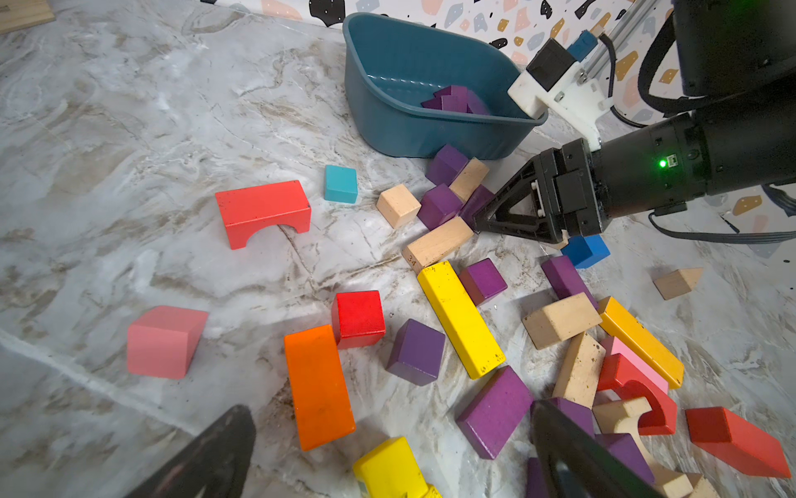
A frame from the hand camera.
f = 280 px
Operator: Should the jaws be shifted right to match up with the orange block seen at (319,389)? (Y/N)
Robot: N
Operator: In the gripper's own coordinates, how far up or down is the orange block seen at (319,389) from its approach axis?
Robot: The gripper should go 45 mm down.
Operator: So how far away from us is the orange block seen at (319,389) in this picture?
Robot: Depth: 156 mm.
